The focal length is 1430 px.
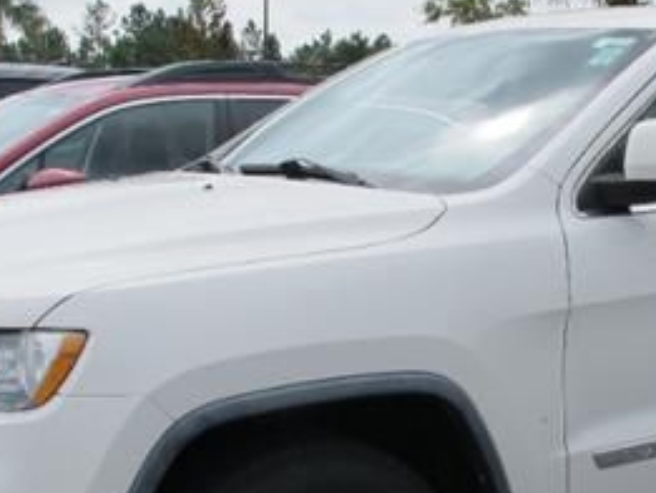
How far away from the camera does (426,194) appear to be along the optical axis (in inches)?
135

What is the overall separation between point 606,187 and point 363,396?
0.84m

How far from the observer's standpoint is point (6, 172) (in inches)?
254

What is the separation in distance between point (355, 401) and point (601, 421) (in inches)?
26.5

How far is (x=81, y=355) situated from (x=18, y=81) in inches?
286

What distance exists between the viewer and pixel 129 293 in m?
2.84

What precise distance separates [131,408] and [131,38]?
6302 centimetres

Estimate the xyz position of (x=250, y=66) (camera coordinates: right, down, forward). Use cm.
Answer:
(-41, -96, 791)

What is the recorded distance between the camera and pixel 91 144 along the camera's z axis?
6.78m

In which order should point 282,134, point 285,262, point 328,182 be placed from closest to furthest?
point 285,262
point 328,182
point 282,134

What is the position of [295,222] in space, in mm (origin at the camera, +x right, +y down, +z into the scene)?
(-71, -51, 3195)

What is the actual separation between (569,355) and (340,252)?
634mm

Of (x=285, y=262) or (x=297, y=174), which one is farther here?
(x=297, y=174)

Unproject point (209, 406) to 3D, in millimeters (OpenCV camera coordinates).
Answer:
(-234, 318, 2862)

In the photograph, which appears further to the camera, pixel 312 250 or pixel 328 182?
pixel 328 182

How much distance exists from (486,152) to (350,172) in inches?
15.7

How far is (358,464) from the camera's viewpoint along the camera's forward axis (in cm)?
309

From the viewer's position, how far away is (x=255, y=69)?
7.94m

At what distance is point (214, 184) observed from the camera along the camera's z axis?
387 centimetres

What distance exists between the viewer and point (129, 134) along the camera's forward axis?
6973mm

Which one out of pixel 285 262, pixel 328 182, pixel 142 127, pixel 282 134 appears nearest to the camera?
pixel 285 262

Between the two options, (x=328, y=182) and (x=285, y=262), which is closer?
(x=285, y=262)

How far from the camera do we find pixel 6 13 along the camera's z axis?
183 feet
